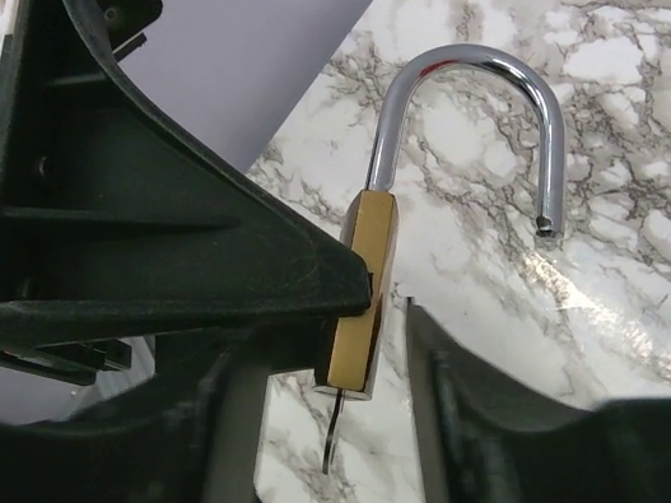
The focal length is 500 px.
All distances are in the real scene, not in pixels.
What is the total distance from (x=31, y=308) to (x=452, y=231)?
338 millimetres

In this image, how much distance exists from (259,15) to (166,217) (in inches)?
18.17

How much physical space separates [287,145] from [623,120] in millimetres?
328

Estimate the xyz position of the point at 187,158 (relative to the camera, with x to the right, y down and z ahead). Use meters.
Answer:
(-0.036, -0.023, 0.125)

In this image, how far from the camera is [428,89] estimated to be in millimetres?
454

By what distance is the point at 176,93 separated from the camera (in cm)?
51.0

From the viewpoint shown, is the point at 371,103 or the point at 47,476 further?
the point at 371,103

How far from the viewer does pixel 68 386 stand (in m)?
0.655

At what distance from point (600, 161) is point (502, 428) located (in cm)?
34.2

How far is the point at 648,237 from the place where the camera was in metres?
0.313

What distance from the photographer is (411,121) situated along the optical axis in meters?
0.455

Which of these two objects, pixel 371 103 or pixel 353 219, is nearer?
pixel 353 219

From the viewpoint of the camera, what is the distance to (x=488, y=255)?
375 millimetres

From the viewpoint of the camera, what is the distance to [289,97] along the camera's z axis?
22.61 inches

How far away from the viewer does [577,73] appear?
374 mm

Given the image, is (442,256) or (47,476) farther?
(442,256)

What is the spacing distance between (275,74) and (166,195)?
1.553ft

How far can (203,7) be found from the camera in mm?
479

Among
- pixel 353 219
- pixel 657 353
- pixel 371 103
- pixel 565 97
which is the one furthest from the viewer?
pixel 371 103

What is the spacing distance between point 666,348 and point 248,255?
0.286 m

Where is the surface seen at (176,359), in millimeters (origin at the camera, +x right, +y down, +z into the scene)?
(-56, 38, 179)

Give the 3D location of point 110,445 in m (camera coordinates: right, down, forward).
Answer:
(-0.025, 0.021, 0.056)

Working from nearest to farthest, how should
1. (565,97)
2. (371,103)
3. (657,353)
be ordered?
(657,353) → (565,97) → (371,103)
